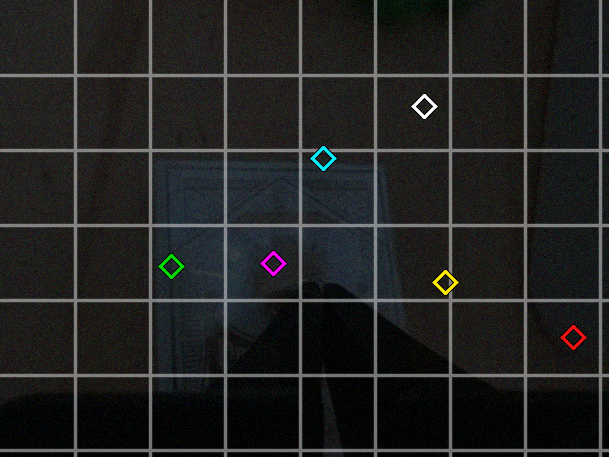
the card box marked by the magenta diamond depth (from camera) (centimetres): 12
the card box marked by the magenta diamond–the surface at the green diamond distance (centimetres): 3
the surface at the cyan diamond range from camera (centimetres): 13
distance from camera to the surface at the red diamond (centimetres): 14
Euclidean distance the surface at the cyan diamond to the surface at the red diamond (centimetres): 10
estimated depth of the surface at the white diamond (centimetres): 15
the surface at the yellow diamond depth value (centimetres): 14
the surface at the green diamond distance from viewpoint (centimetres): 11
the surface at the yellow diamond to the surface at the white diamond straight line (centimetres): 6
